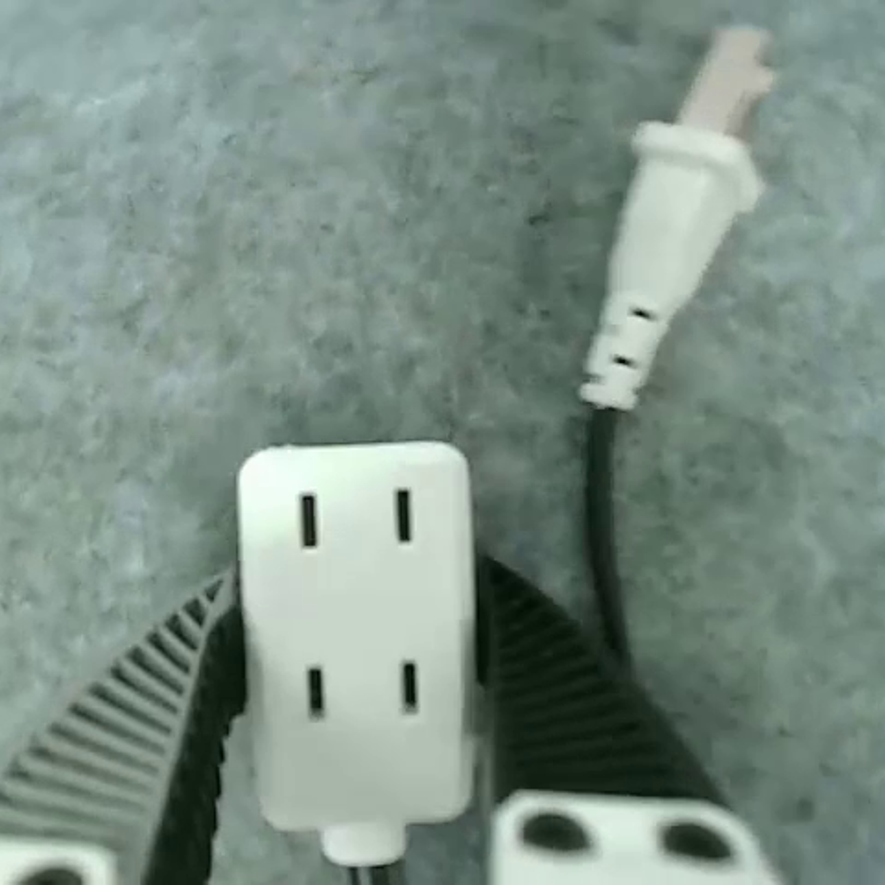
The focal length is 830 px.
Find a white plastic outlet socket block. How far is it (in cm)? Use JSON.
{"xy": [356, 533], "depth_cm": 10.0}
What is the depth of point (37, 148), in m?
0.126
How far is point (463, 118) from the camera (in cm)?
12.8
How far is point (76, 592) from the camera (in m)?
0.128
